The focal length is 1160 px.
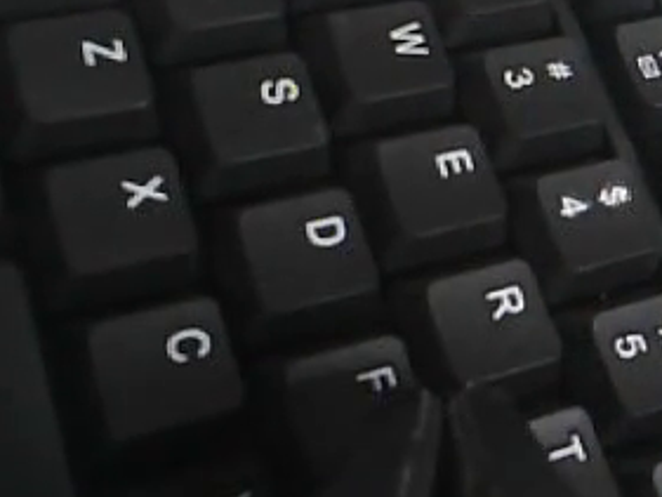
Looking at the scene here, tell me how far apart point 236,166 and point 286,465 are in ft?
0.116

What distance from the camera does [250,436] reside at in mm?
128

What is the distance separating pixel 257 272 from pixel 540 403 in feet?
0.120

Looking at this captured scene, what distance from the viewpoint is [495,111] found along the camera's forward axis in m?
0.148

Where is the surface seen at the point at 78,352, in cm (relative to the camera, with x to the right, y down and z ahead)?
(-2.7, 1.1, 12.7)

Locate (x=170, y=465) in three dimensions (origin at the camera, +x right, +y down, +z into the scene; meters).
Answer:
(-0.017, 0.023, 0.126)

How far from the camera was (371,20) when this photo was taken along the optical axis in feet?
0.489

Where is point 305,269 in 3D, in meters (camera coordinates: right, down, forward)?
(-0.003, 0.002, 0.134)

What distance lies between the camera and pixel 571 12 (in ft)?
0.523

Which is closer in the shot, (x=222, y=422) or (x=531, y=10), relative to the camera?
(x=222, y=422)

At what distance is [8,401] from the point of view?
124mm

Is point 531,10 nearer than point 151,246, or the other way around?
point 151,246

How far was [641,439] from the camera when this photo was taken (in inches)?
5.46

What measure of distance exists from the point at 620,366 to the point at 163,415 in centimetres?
5.4

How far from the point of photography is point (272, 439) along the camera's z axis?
0.420 feet

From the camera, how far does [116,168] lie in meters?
0.134

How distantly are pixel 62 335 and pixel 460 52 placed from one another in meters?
0.063

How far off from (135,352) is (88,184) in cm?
2.0

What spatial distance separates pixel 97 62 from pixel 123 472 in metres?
0.048

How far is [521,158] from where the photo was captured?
0.485 ft
